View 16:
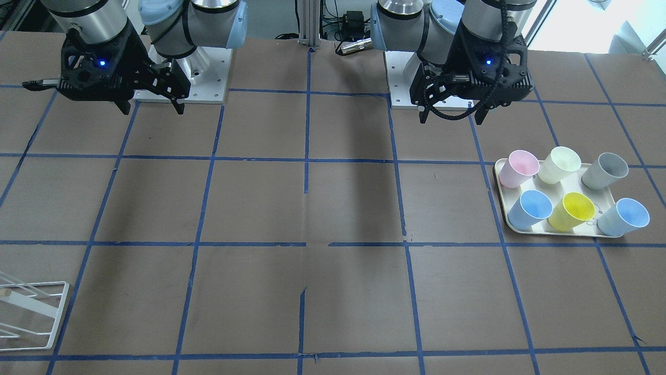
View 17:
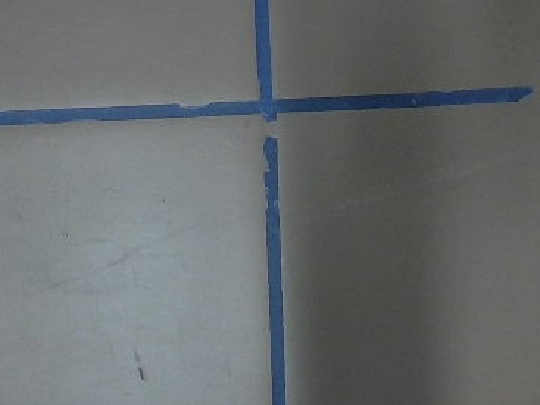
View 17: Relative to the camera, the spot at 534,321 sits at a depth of 51 centimeters.
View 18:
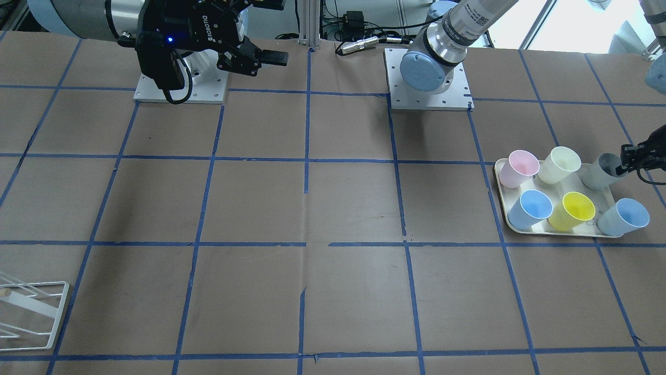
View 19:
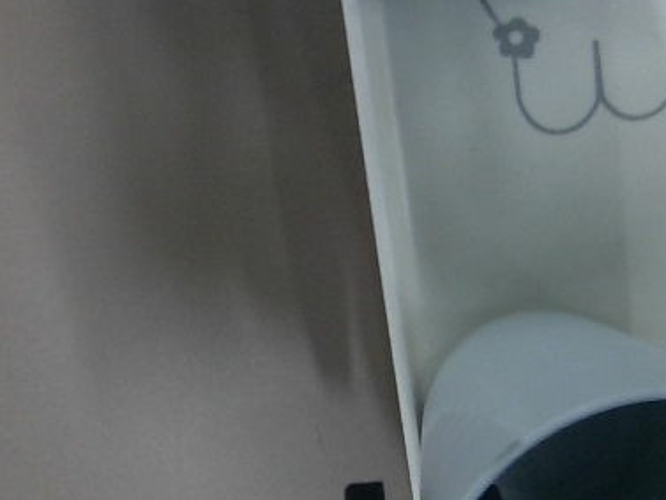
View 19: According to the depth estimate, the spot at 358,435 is 21 centimeters from the camera.
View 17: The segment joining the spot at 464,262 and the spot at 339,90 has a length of 15 centimeters.
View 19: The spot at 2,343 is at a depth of 21 centimeters.
